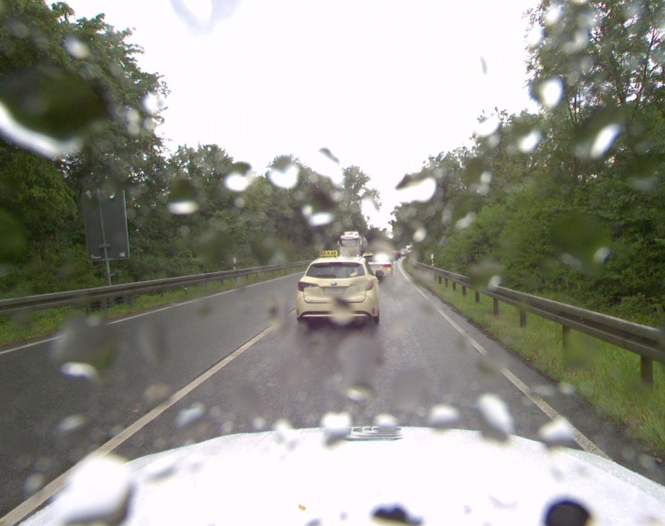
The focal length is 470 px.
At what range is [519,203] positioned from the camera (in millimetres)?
22289

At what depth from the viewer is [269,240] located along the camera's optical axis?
154ft

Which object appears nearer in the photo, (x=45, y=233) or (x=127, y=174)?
(x=45, y=233)

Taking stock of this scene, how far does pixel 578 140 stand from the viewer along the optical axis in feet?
56.8

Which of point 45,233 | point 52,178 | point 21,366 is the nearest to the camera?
point 21,366

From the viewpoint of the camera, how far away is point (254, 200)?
42939 mm

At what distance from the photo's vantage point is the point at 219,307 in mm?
13635

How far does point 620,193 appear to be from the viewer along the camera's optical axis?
1197 cm

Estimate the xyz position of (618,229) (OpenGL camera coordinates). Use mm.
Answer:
(8008, 931, -12735)

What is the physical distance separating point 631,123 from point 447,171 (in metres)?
41.3

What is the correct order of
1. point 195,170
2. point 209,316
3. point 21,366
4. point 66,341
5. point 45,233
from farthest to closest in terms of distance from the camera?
point 195,170, point 45,233, point 209,316, point 66,341, point 21,366

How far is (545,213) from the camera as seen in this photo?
1652 centimetres

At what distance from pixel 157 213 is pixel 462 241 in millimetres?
15931

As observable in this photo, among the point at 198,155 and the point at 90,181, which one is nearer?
the point at 90,181

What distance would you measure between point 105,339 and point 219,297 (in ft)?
27.7

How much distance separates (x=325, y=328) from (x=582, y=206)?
908 cm

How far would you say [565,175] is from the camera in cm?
1666

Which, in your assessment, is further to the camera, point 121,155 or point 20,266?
point 121,155

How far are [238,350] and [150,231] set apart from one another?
17687mm

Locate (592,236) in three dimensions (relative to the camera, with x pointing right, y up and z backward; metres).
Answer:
(7.19, 0.72, -12.62)

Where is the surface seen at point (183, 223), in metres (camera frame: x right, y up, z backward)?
(-8.27, 2.20, -26.79)

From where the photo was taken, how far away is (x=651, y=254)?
11.1 meters

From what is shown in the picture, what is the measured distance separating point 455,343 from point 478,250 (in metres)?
17.9
